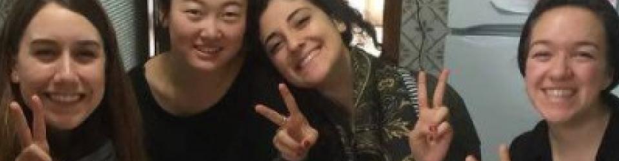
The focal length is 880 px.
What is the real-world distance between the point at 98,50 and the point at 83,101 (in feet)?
0.31

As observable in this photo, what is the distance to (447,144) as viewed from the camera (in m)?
1.72

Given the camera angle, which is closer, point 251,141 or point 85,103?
point 85,103

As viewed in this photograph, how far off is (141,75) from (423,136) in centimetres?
68

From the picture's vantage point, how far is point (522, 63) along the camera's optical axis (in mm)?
1707

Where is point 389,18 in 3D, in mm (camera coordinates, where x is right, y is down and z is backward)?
(304, -239, -3469)

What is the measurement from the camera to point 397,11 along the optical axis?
3.46 m

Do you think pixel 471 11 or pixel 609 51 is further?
pixel 471 11

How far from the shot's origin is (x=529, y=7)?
9.66 ft

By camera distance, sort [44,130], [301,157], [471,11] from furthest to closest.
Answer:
[471,11], [301,157], [44,130]

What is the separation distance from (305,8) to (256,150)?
0.37 m

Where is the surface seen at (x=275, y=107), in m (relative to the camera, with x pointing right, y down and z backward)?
(-0.08, 0.06, -1.96)

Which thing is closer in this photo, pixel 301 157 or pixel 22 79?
pixel 22 79

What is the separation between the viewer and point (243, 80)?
199cm

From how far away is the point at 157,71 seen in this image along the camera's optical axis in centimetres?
201

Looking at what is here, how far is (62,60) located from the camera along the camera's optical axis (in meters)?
1.52

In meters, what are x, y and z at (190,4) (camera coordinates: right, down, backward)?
(-0.25, -0.16, -1.84)

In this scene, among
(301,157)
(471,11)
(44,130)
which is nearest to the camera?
(44,130)

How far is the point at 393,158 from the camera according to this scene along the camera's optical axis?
186 centimetres

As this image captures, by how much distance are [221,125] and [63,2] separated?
56 cm

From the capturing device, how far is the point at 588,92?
1.62 meters

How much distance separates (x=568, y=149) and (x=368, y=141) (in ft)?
1.29

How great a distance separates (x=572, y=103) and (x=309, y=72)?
51 centimetres
